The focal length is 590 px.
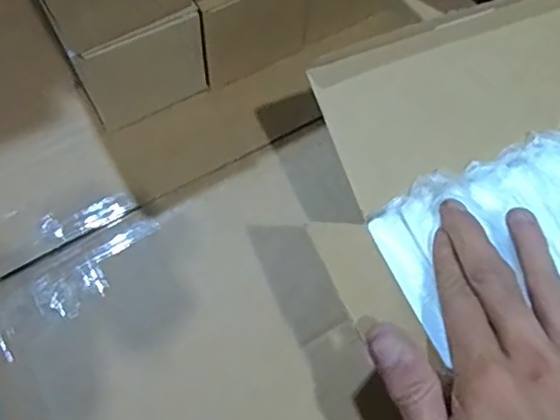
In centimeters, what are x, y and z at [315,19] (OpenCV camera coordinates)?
(3.0, -16.0, 47.7)

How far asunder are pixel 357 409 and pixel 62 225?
23.5 cm

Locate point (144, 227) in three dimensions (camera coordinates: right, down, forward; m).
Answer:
(-0.100, 0.011, 0.433)

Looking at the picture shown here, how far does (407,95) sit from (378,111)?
24mm

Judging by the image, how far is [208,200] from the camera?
0.445 meters

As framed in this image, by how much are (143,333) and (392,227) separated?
7.12 inches

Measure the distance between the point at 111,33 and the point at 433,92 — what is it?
0.229 meters

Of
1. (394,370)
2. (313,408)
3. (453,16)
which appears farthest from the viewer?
(313,408)

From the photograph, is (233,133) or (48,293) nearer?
(48,293)

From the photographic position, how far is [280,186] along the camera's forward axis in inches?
17.67

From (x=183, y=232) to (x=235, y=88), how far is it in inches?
5.23

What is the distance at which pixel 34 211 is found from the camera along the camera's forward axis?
433 mm

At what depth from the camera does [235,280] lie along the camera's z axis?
16.60 inches

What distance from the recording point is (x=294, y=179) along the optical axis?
46.7cm

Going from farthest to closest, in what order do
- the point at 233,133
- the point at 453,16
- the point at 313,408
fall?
the point at 233,133
the point at 313,408
the point at 453,16

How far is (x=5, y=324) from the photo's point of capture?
0.396 metres

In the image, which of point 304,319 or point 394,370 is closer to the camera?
point 394,370

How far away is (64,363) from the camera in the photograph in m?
0.388

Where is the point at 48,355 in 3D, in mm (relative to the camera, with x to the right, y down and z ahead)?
(-149, 91, 388)

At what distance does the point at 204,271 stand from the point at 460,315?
0.620 feet

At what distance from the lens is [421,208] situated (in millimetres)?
338

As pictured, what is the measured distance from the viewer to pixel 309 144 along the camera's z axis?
1.539 ft

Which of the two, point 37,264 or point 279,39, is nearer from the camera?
point 37,264
